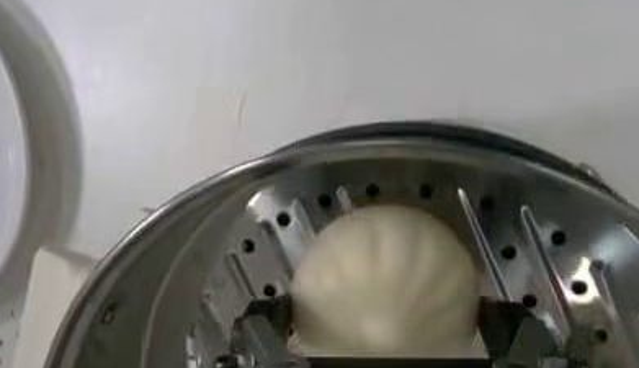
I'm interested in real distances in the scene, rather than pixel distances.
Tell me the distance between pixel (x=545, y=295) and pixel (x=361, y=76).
roughly 20.8 cm
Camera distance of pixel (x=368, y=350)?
roughly 21.2 cm
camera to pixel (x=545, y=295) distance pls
roughly 23.7 cm
